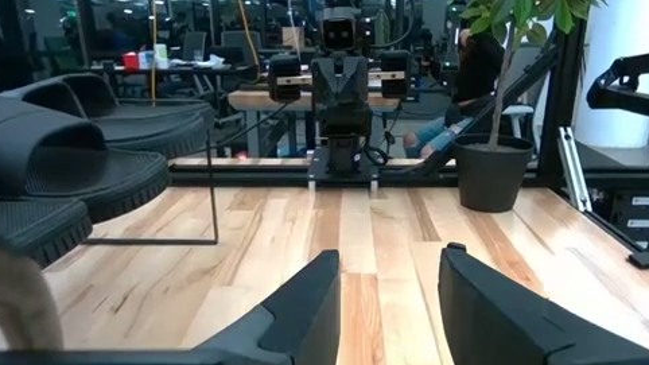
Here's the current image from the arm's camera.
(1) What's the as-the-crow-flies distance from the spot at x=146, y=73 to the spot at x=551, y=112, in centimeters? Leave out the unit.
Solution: 458.8
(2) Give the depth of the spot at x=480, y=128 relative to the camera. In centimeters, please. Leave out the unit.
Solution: 71.7
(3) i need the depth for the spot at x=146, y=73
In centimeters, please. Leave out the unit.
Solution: 461.0
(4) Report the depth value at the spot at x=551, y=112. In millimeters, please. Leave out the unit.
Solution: 711
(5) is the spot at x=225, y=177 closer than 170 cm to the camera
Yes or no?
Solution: yes
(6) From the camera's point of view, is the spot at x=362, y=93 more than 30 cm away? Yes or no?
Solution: yes
